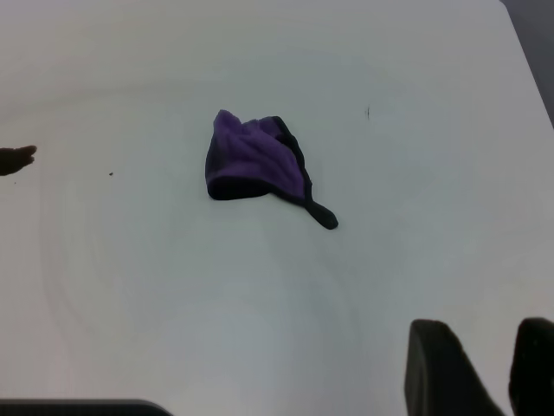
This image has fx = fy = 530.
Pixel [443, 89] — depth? From the viewpoint of this photo, pixel [443, 89] is 25.9 inches away.
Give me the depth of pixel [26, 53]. Pixel [26, 53] appears at a camera distance of 27.1 inches.
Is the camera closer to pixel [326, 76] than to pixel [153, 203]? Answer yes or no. No.
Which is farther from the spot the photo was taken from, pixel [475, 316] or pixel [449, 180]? In terms of distance to the camera, between pixel [475, 316] and pixel [449, 180] the larger belongs to pixel [449, 180].
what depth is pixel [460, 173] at The distance between the lens and pixel [460, 173] is 23.1 inches.
